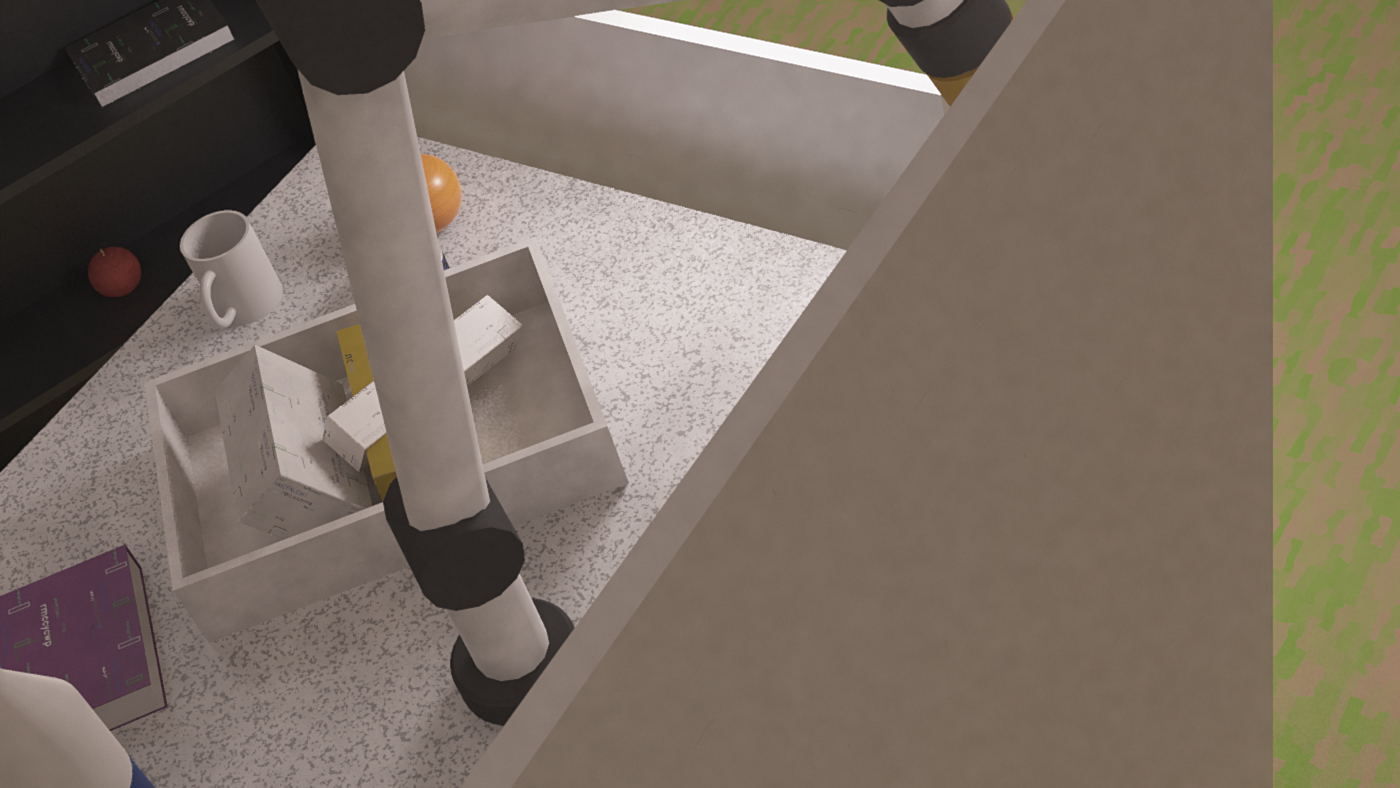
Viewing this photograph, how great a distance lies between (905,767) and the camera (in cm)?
114.7

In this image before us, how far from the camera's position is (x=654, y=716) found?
0.865m

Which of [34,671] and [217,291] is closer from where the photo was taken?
[34,671]

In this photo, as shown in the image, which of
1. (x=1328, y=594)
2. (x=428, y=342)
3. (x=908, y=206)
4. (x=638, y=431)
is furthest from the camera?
(x=1328, y=594)

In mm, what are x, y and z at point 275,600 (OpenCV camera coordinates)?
(-357, 174, 1631)

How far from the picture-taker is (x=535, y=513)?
1652 millimetres

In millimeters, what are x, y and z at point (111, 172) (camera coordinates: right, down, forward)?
(-804, -303, 2650)

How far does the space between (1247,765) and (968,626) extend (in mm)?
914

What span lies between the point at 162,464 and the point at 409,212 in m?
0.605

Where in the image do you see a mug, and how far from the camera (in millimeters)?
(230,269), 1857 millimeters

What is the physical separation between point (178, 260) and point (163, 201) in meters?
0.103

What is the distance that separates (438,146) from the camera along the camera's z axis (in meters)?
2.034

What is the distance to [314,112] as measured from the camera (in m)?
1.139

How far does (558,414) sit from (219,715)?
389mm

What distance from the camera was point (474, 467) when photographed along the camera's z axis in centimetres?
135.4

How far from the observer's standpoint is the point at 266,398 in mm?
1658

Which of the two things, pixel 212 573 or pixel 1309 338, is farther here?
pixel 1309 338

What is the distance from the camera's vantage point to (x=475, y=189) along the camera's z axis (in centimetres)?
197.2
